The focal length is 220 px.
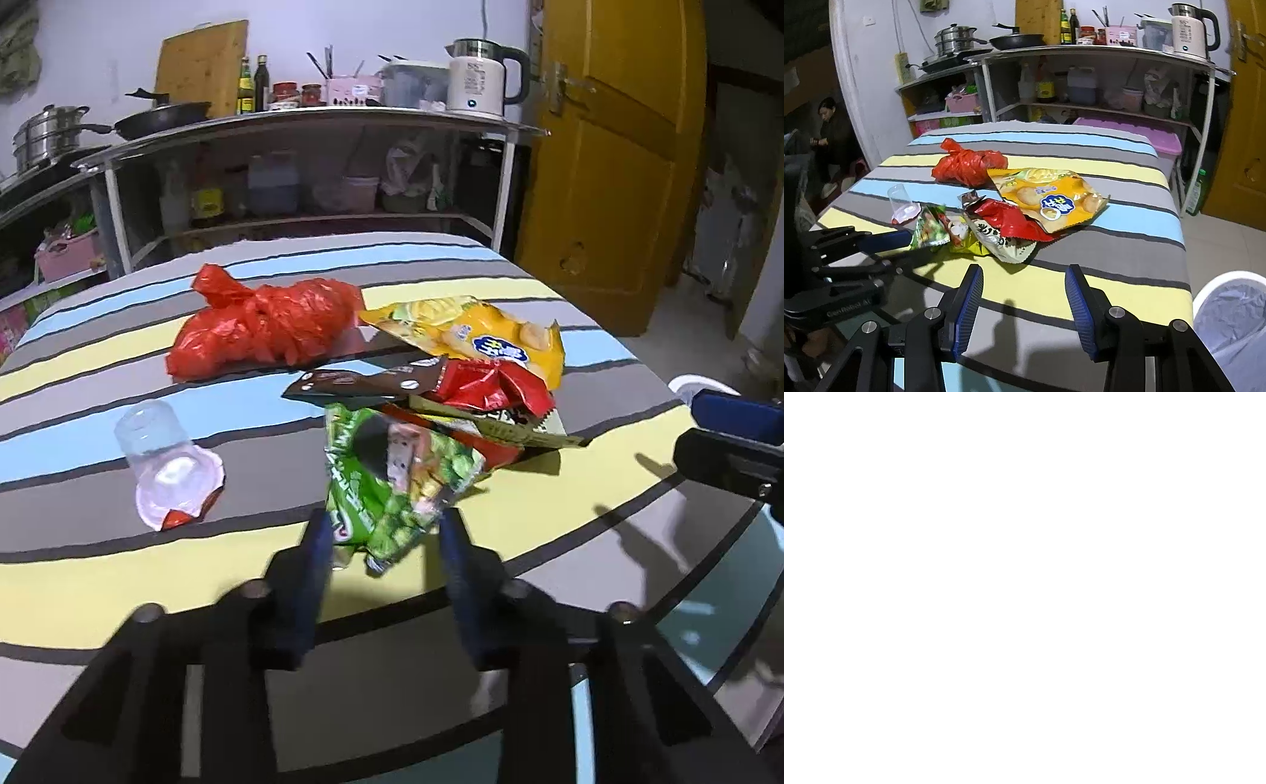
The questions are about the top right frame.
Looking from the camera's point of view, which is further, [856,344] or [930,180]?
[930,180]

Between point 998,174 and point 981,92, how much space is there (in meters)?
0.907

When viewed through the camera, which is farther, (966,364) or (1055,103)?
(1055,103)

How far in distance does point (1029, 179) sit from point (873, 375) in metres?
0.256

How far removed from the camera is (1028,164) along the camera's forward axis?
34.2 cm

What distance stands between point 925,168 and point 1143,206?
14.28 inches

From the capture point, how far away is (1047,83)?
1131mm

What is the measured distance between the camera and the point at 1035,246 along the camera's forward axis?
0.206 m

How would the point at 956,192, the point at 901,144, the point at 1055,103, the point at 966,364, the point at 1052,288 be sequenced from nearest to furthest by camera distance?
the point at 966,364, the point at 1052,288, the point at 956,192, the point at 1055,103, the point at 901,144

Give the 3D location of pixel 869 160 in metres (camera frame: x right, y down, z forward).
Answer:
(-1.069, -0.269, 1.246)

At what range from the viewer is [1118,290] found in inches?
6.14

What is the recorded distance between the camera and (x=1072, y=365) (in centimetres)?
11.3

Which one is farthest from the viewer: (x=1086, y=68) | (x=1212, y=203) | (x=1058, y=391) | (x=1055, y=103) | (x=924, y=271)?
(x=1055, y=103)

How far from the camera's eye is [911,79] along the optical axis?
123.2cm

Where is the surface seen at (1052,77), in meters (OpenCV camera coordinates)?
(0.156, -0.679, 1.126)

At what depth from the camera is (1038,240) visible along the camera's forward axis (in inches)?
7.57

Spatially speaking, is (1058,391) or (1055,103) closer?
(1058,391)

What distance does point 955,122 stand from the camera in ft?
4.144

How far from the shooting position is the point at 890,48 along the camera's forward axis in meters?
1.008

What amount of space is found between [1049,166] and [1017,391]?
287 millimetres

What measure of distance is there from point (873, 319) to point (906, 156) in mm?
401

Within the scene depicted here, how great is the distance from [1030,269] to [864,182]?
0.426 m

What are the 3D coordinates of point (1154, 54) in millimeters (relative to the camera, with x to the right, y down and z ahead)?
(472, -534, 584)
